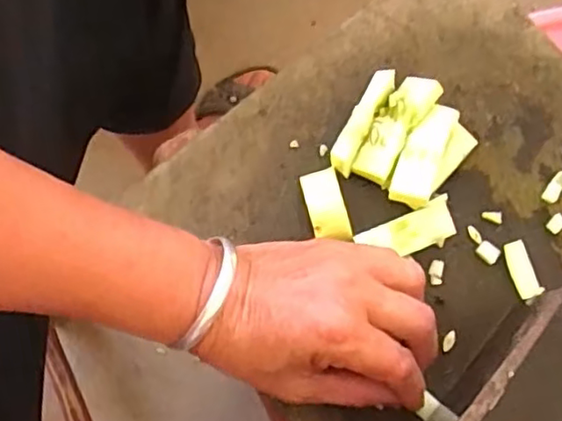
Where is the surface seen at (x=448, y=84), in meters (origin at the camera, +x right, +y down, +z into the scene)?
(0.104, -0.078, 0.386)

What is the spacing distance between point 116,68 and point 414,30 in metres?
0.218

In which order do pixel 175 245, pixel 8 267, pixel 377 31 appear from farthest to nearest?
pixel 377 31, pixel 175 245, pixel 8 267

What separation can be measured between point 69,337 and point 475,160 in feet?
1.732

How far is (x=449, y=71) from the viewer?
1.280 ft

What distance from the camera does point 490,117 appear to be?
1.262ft

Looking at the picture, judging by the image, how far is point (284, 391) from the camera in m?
0.317

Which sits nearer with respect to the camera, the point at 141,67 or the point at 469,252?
the point at 469,252

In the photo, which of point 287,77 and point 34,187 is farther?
point 287,77

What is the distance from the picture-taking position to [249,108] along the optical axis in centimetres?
38.2

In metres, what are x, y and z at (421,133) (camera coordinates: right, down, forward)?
(0.082, -0.045, 0.364)

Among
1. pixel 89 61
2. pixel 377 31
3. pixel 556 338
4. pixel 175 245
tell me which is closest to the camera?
pixel 175 245

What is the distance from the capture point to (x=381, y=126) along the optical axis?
0.367 metres

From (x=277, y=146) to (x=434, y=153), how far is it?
92 millimetres

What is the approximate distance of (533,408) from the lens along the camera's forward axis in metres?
0.349

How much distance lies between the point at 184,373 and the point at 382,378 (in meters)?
0.465

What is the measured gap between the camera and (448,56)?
1.290ft

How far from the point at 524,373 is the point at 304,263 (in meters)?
0.146

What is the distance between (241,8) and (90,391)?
1.672 ft

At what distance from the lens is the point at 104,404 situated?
70.4 cm

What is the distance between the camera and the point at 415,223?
1.179ft

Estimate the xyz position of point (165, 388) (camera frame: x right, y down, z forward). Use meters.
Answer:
(-0.133, 0.206, 0.722)

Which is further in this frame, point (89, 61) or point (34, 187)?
point (89, 61)
